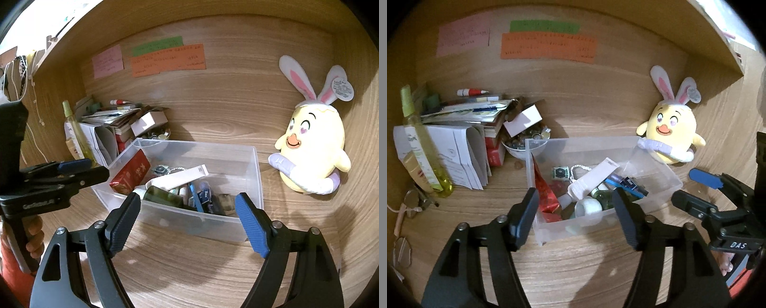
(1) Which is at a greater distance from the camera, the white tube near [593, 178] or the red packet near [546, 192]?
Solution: white tube
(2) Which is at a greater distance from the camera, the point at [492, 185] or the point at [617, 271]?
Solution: point at [492, 185]
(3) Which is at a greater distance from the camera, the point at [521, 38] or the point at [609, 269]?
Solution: point at [521, 38]
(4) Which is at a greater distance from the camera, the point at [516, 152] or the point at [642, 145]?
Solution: point at [642, 145]
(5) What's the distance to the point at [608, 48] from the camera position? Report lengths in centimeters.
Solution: 27
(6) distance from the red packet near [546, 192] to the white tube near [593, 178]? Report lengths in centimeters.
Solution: 10
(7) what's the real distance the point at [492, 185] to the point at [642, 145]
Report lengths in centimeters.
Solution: 34
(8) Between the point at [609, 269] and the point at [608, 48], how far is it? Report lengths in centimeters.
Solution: 43
